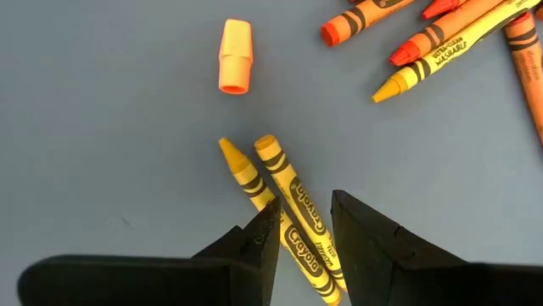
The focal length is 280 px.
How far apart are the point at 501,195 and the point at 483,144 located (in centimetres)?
3.5

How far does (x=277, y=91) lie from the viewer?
0.106m

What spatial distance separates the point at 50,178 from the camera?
97mm

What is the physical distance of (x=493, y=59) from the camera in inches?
4.79

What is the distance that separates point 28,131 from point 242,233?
0.083m

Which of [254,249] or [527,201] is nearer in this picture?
[254,249]

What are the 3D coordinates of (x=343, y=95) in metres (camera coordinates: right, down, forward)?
(0.028, -0.025, 0.112)

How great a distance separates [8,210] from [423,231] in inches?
6.99

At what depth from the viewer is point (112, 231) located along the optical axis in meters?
0.106

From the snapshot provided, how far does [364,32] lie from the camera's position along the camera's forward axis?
0.107 metres

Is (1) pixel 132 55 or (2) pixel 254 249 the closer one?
(2) pixel 254 249

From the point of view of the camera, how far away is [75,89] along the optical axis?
9.1 centimetres

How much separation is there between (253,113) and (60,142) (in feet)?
0.223

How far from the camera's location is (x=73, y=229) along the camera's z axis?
103mm

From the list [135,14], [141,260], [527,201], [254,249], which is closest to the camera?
[141,260]

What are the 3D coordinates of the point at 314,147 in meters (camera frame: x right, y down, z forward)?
(0.017, -0.004, 0.115)

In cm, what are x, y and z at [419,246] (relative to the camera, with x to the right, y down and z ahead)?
(3.4, 2.1, 6.4)

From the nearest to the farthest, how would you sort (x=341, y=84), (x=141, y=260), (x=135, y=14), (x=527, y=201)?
1. (x=141, y=260)
2. (x=135, y=14)
3. (x=341, y=84)
4. (x=527, y=201)

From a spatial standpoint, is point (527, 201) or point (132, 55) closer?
point (132, 55)

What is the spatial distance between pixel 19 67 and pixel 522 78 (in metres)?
0.198

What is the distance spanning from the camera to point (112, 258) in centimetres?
3.4

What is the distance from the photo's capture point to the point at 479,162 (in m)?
0.136

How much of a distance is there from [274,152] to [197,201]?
3.7cm
